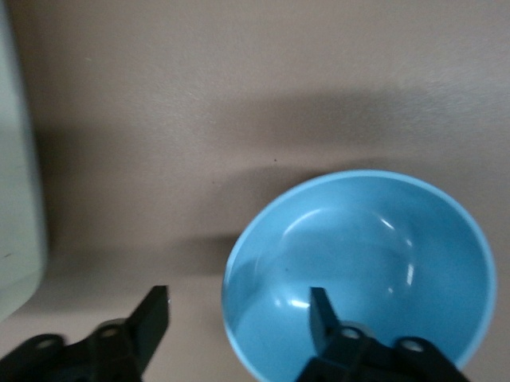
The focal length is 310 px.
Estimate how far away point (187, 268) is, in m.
0.205
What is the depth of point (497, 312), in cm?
21.1
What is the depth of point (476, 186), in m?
0.190
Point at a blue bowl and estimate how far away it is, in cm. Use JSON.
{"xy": [399, 256], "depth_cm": 19.0}
